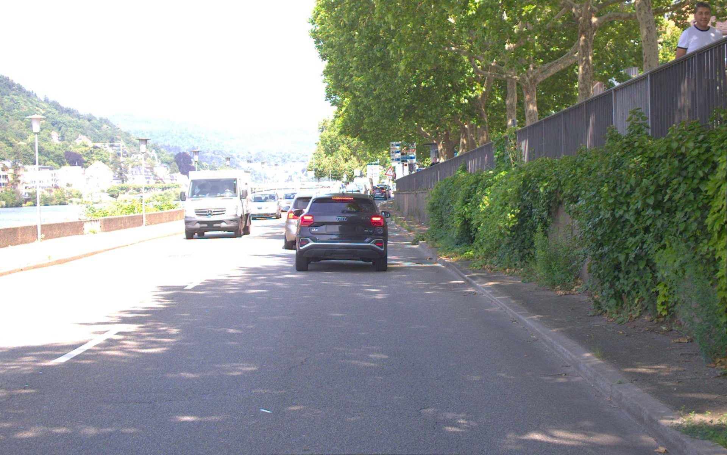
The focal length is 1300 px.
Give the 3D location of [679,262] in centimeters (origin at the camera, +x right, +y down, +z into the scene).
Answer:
(297, 37, 1209)

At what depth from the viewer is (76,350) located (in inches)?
490

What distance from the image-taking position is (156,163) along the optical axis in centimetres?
6211

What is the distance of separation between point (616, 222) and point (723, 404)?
15.5 feet

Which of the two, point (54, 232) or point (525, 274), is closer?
point (525, 274)

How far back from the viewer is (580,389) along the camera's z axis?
10.3 metres

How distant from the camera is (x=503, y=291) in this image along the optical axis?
18.6 metres

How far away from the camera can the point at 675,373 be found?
32.7 feet

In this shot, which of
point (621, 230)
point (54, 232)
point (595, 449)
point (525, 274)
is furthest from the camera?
point (54, 232)

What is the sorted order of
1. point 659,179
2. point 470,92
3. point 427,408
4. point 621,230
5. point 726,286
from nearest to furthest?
point 427,408, point 726,286, point 659,179, point 621,230, point 470,92

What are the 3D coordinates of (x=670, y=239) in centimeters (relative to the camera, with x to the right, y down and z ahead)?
(285, 15, 1199)

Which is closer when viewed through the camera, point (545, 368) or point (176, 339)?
point (545, 368)

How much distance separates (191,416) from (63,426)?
891 millimetres

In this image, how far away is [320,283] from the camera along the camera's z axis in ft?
71.3

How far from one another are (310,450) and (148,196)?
63.2 metres

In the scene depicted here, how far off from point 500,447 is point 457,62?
4106 centimetres

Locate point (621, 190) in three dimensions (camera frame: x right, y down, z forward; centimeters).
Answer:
(261, -32, 1304)

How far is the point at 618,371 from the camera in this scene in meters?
10.3

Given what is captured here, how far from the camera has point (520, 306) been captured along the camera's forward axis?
16056 millimetres

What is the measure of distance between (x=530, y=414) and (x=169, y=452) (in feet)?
8.88

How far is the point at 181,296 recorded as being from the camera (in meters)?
18.9

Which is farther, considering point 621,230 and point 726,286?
point 621,230

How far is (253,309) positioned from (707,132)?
743cm
